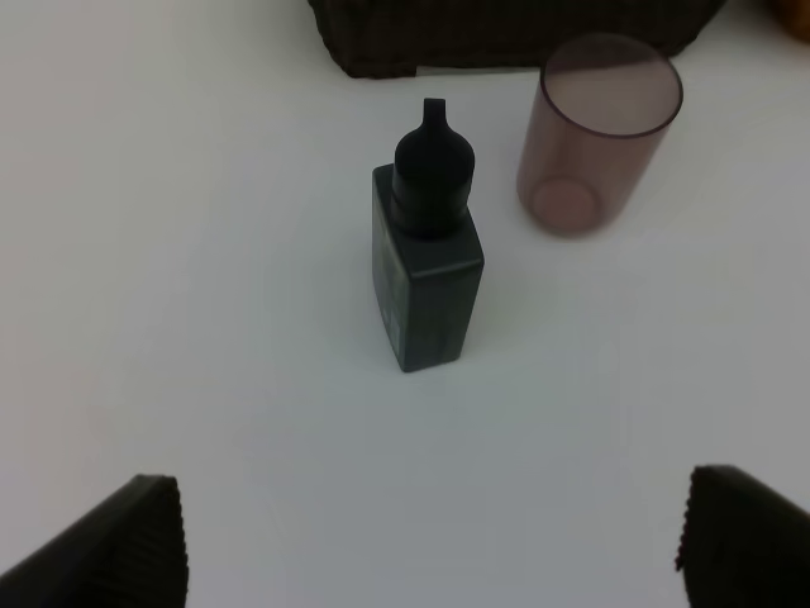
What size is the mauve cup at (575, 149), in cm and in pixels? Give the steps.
True span ≈ 10.6 cm
Edge pixels: (536, 219), (638, 42)
Apparent span = √((638 − 536)² + (219 − 42)²) = 204 px
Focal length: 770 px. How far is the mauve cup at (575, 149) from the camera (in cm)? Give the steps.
Depth = focal length × true span ÷ apparent span = 770 × 10.6 ÷ 204 = 40.0 cm
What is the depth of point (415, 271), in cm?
31.1
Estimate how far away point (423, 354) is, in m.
0.381
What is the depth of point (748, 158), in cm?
47.9
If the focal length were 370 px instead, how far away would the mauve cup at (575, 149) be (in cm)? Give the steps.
Depth = focal length × true span ÷ apparent span = 370 × 10.6 ÷ 204 = 19.2 cm
